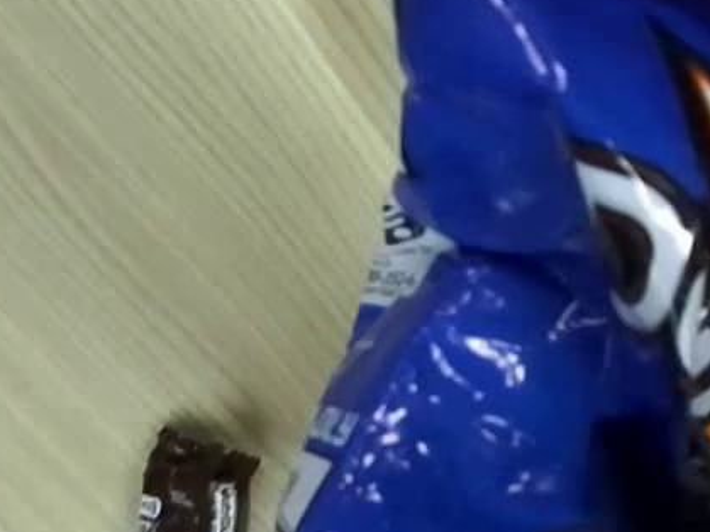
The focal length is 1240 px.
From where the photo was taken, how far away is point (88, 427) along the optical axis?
1.295ft

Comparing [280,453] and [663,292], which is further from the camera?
[280,453]

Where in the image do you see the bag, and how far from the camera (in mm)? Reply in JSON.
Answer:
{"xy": [480, 400], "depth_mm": 160}

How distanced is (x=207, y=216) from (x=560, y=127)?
0.804 ft

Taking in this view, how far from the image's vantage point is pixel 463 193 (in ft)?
0.52

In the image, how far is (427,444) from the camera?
160mm

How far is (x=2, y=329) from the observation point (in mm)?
385

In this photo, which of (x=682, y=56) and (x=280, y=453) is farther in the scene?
(x=280, y=453)

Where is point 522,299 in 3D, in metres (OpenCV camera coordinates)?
(0.022, 0.004, 0.160)

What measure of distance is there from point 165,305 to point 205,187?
0.04 meters

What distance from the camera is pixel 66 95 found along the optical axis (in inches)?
14.61

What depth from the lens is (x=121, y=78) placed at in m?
0.37

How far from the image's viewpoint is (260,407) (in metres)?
0.40

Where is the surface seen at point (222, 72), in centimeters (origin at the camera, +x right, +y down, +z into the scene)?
(-3.8, -5.6, 37.3)

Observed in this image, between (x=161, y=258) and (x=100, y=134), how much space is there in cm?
4.0

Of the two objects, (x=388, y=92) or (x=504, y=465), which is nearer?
(x=504, y=465)

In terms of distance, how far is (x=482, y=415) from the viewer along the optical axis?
16.0 cm

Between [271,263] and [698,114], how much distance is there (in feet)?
0.82
